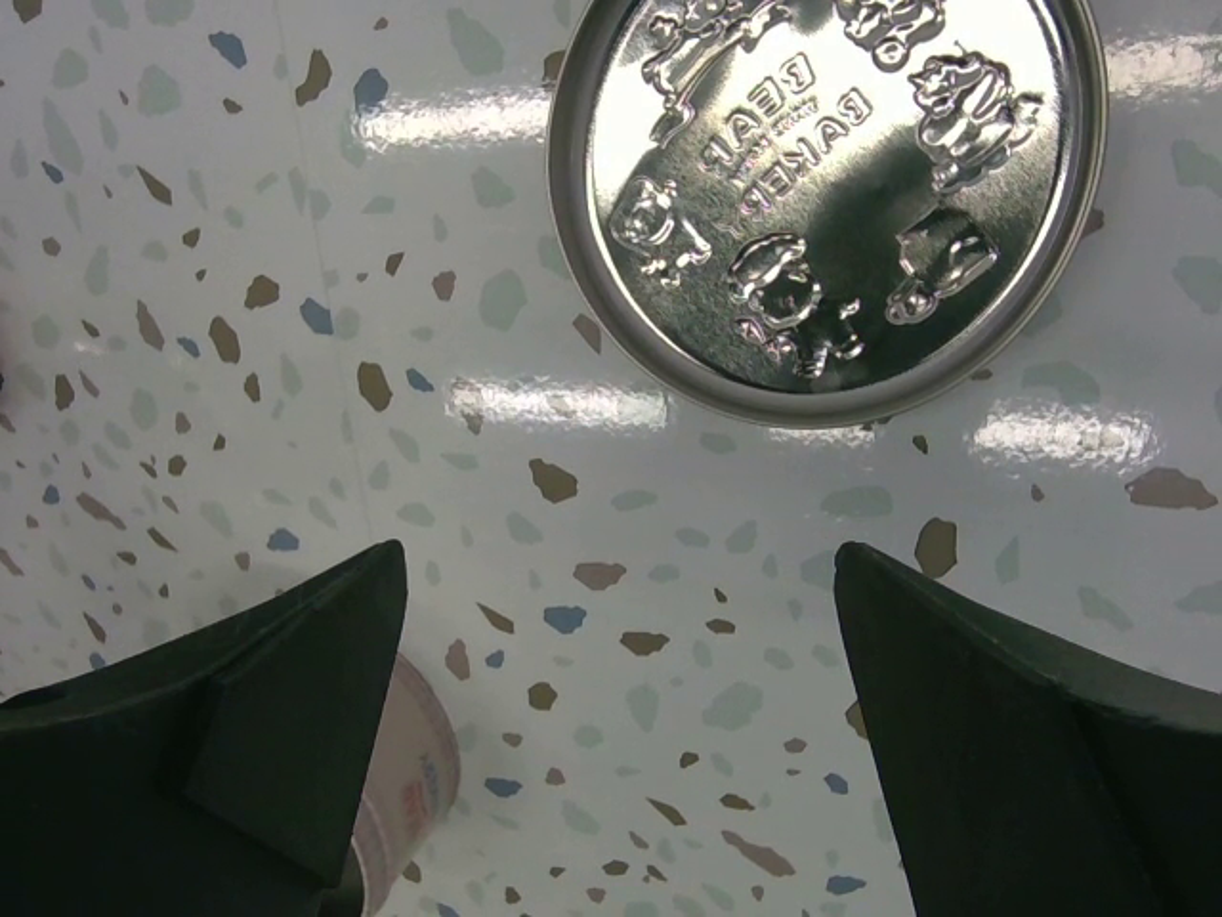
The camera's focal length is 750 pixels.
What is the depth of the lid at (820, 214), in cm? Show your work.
Real size ≈ 14.0 cm
Endpoints: (552, 214), (1089, 214)
Apparent size = 1089 − 552 = 537 px
Depth = focal length × real size ÷ apparent size = 750 × 14.0 ÷ 537 = 19.6 cm
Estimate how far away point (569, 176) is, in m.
0.22
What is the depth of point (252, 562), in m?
0.34
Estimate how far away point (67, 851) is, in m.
0.06
